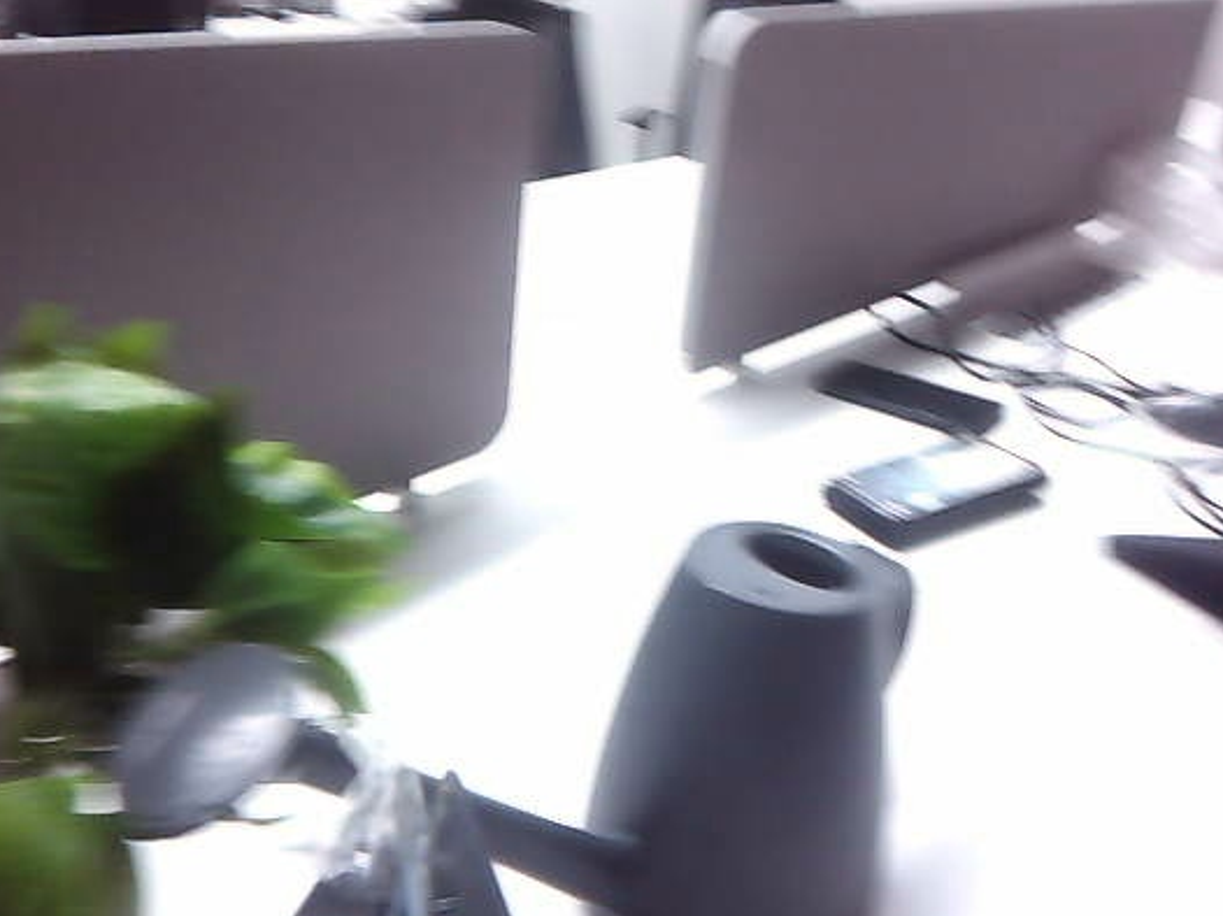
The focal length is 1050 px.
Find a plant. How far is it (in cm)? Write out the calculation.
Position in the image: (117, 507)
Edges: (24, 687), (237, 444)
Size in the image = √((237 - 24)² + (687 - 444)²) = 323 px
Physical size ≈ 9.5 cm
Distance = focal length × physical size / size in the image = 1050 × 9.5 / 323 = 30.9 cm
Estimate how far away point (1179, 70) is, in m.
1.361
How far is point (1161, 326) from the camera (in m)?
1.220
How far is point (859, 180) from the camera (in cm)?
100.9
